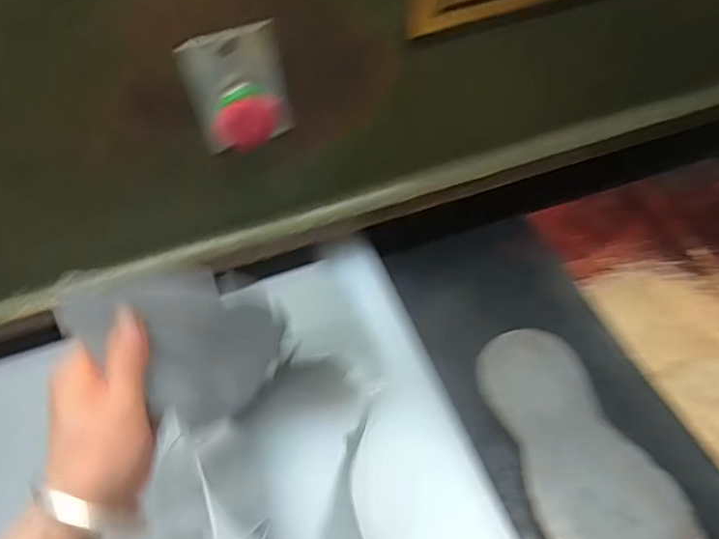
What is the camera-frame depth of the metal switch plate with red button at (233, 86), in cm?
42.7
